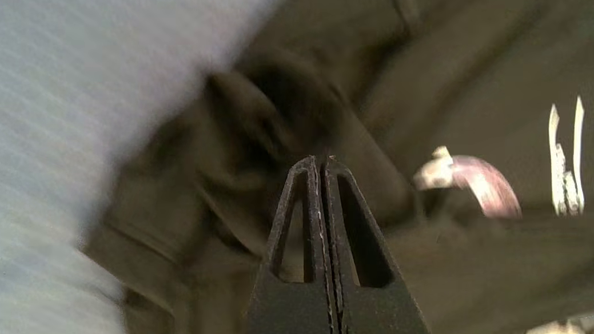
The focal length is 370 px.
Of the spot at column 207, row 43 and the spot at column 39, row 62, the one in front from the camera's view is the spot at column 39, row 62.
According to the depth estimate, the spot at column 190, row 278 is 152 millimeters from the camera.
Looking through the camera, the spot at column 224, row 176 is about 160 millimeters away.
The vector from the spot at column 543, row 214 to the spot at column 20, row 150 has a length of 303 millimeters.
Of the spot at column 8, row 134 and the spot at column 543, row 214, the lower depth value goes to the spot at column 8, row 134.
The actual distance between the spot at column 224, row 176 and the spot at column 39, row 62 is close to 90 millimeters.
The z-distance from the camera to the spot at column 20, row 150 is 150 millimeters.
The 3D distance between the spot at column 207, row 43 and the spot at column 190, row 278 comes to 108 millimeters.
